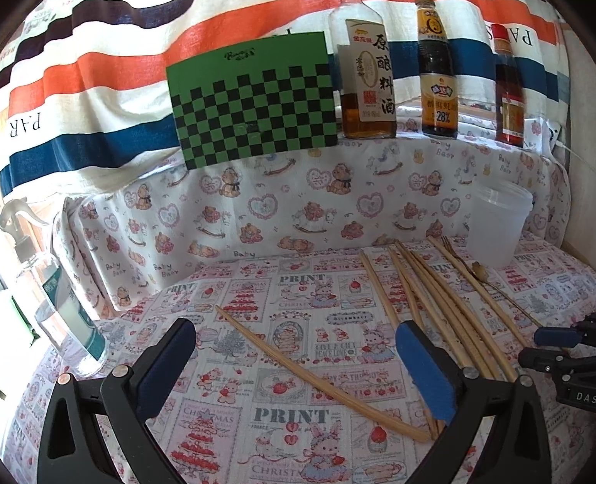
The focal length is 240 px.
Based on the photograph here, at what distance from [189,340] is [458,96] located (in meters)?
0.431

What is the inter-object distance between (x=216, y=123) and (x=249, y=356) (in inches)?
9.17

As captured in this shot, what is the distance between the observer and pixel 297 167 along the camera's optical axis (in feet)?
0.871

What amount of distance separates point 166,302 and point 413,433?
31.3 centimetres

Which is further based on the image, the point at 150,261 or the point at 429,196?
the point at 150,261

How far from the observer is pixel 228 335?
0.693ft

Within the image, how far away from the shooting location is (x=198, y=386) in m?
0.160

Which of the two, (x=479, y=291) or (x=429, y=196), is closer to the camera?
(x=479, y=291)

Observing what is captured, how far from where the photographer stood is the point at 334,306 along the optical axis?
23.3 centimetres

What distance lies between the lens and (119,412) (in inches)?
1.56

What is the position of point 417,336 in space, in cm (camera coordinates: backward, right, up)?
(-8.5, 5.0, -3.9)

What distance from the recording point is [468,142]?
0.819ft

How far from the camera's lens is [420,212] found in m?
0.295

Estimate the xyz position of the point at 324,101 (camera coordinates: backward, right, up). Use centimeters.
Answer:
(-21.0, 2.8, 14.3)

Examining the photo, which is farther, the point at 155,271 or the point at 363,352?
the point at 155,271

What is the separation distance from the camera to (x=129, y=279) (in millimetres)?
349

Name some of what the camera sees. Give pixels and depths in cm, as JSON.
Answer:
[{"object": "lone chopstick", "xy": [315, 381], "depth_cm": 15.4}]

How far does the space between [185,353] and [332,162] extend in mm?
243
